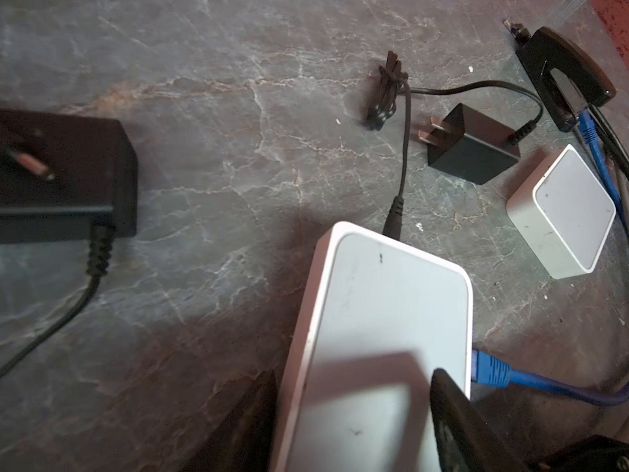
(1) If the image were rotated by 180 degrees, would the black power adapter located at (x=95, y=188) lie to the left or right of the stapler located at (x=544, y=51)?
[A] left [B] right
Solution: B
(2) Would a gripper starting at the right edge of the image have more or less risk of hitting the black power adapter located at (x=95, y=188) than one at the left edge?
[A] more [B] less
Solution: B
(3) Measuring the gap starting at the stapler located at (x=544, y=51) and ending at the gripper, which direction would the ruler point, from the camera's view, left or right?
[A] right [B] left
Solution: B
